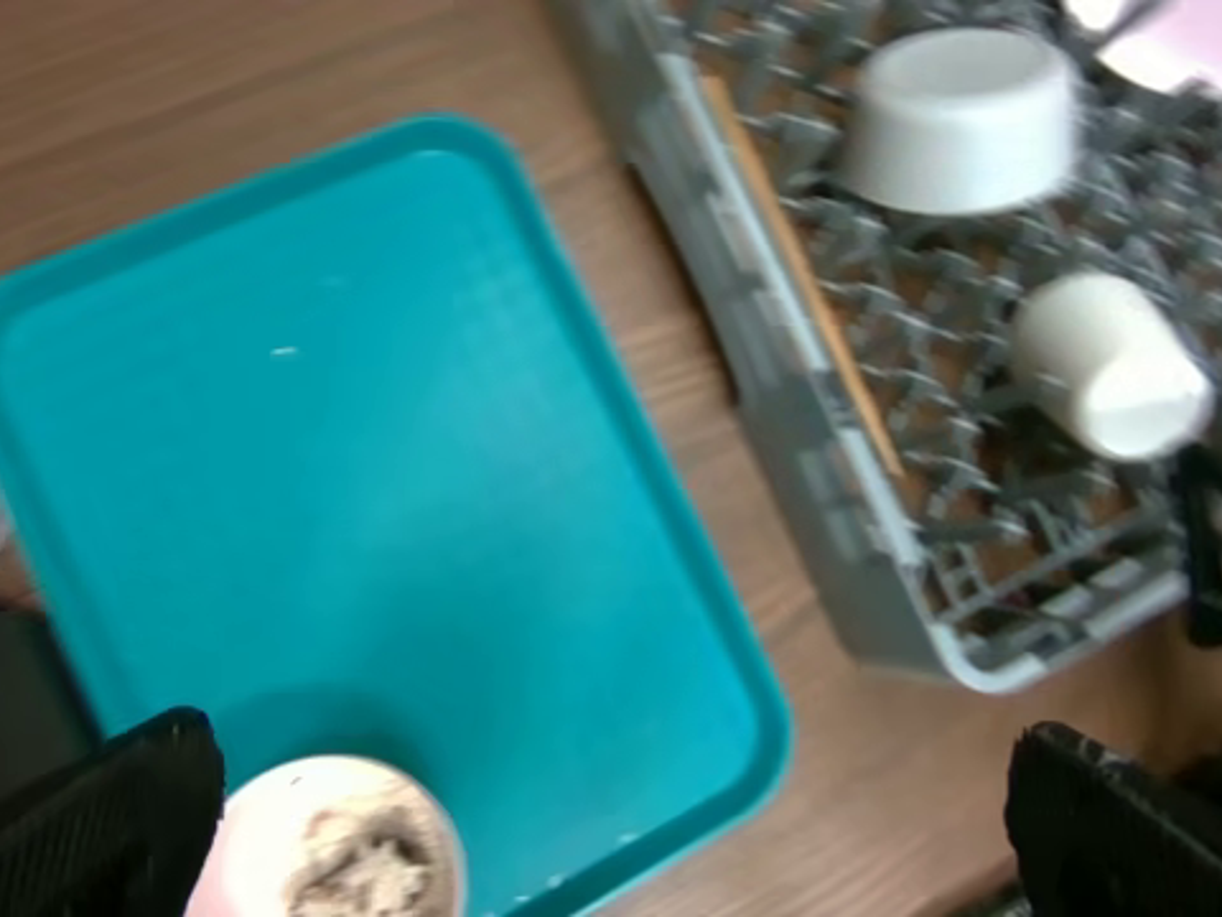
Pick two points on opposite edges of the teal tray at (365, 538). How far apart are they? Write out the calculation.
Actual span ~ 30.5 cm
Edges: (87, 696), (644, 420)
Apparent span = sqrt((644 - 87)**2 + (696 - 420)**2) = 622 px
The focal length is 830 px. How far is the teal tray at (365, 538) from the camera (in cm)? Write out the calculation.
Depth = focal length * actual span / apparent span = 830 * 30.5 / 622 = 40.7 cm
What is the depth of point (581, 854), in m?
0.43
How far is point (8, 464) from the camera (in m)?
0.40
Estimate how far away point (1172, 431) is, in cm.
38.8
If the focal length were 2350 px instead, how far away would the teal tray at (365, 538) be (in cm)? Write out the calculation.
Depth = focal length * actual span / apparent span = 2350 * 30.5 / 622 = 115.2 cm
